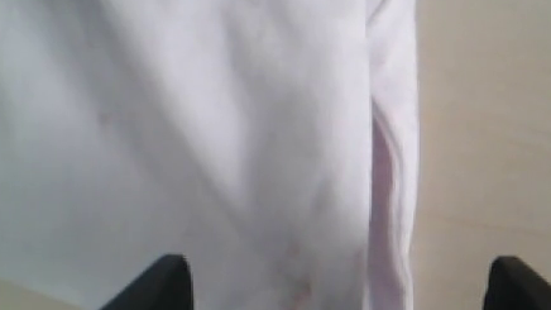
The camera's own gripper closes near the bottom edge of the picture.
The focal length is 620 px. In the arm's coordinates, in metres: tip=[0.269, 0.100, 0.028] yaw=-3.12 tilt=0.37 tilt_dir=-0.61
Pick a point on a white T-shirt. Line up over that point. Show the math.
White T-shirt: at (220, 110)
Spot straight below the gripper: (371, 256)
Offset right in the image: about -0.037 m
Offset up in the image: about 0.033 m
Image right, in the arm's axes = (cos(yaw), sin(yaw)) = (cos(-3.12), sin(-3.12)) = (-1.000, -0.022)
Image up, in the arm's axes = (-sin(yaw), cos(yaw)) = (0.022, -1.000)
Move = offset right * image right + offset up * image up = -0.037 * (-1.000, -0.022) + 0.033 * (0.022, -1.000) = (0.038, -0.032) m
Goal = tip + move = (0.269, 0.100) + (0.038, -0.032) = (0.307, 0.068) m
Length of the move = sqrt(0.038^2 + (-0.032)^2) = 0.050 m
Lined up before moving (within 0.02 m)? 0.050 >= 0.02, so no
